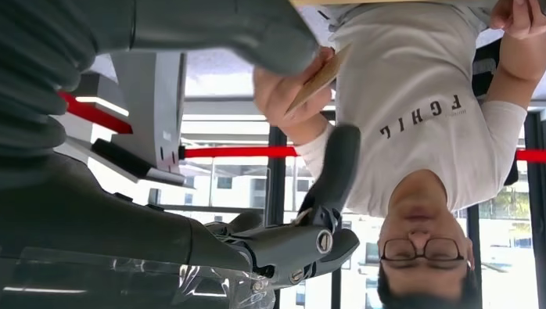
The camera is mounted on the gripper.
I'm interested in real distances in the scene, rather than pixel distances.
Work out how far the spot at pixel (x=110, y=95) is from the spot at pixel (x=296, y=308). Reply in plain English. Between the spot at pixel (x=110, y=95) and the spot at pixel (x=296, y=308), the distance is 2580 mm.
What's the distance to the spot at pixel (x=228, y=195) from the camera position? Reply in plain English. The depth of the spot at pixel (x=228, y=195) is 3944 mm.
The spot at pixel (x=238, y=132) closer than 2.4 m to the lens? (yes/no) no
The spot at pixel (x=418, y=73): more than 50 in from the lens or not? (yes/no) no
